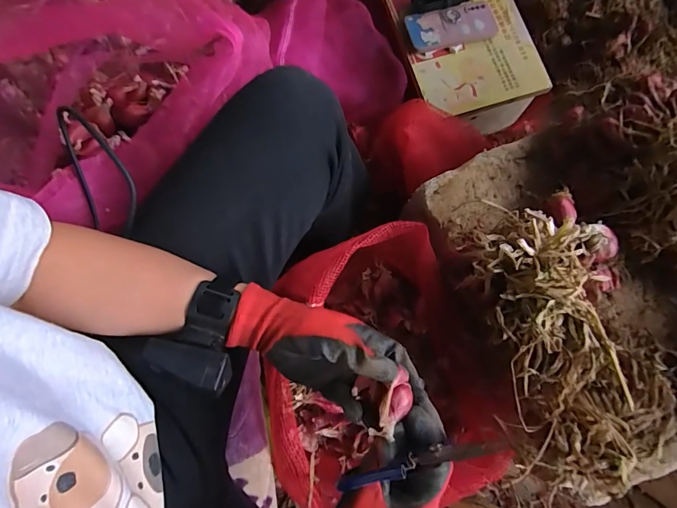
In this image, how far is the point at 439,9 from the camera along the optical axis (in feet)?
2.307

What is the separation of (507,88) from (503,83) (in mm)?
14

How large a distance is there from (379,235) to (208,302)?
0.722 feet

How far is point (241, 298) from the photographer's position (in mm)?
335

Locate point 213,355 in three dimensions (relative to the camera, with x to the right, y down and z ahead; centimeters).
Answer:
(-10.3, 8.5, 32.1)

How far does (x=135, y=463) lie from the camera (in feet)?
0.893

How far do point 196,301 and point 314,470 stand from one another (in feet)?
0.983

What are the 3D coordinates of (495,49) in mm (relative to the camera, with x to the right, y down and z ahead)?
(300, -391, 709)

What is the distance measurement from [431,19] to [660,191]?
0.506m

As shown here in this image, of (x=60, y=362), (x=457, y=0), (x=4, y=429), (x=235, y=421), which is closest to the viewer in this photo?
(x=4, y=429)

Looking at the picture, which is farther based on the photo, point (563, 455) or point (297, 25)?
point (297, 25)

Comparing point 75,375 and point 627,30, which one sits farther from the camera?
point 627,30

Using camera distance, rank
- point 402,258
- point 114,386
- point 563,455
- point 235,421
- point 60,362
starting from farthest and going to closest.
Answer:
1. point 402,258
2. point 235,421
3. point 563,455
4. point 114,386
5. point 60,362

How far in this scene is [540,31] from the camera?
0.839 meters

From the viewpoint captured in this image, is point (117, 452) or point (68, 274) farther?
point (68, 274)

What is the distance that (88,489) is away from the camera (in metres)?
0.226

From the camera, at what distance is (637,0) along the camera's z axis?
81.0 cm

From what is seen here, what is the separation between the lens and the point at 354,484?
0.305m

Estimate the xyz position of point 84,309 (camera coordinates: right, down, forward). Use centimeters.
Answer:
(-19.8, 4.3, 30.3)

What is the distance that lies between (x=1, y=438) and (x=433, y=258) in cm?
40.8

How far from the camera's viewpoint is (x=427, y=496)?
0.299m

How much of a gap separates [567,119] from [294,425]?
1.774 ft

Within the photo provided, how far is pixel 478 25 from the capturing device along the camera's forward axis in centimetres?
70.9
